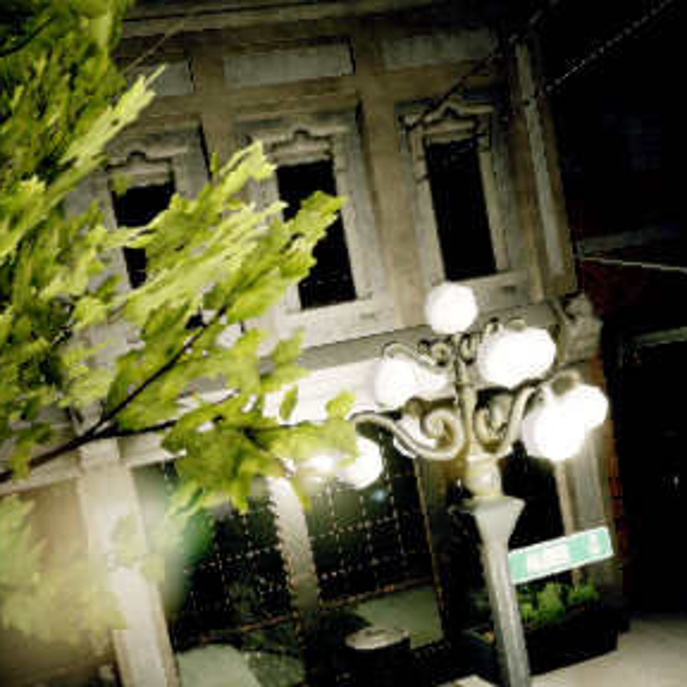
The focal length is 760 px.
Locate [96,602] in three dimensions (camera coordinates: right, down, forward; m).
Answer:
(-0.78, 0.81, 2.22)

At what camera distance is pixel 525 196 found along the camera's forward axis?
866cm

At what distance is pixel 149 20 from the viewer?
7.35m

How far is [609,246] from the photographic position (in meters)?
9.39

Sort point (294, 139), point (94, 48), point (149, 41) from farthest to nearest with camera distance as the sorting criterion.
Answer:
point (294, 139), point (149, 41), point (94, 48)

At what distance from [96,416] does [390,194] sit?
12.0ft

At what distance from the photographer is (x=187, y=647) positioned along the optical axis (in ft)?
22.6

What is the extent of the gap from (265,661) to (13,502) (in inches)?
208

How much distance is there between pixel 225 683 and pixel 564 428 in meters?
5.27

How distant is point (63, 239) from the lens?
381cm

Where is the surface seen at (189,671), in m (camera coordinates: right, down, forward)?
(-1.51, 3.21, 6.91)

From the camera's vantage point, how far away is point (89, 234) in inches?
113

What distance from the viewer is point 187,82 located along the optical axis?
24.7ft

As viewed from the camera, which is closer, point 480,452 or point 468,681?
point 480,452

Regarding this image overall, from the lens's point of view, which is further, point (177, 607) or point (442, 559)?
point (442, 559)

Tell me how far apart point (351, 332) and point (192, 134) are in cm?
242

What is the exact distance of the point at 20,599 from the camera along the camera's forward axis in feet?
7.64

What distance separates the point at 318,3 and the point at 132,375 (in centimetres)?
610

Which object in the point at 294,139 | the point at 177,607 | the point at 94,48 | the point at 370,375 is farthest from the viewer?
the point at 294,139

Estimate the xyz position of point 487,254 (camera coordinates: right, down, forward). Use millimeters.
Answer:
(1442, -842, 8631)

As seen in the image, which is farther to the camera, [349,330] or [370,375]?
[349,330]

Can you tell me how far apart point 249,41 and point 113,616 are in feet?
21.7

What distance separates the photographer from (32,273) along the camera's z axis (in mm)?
2318
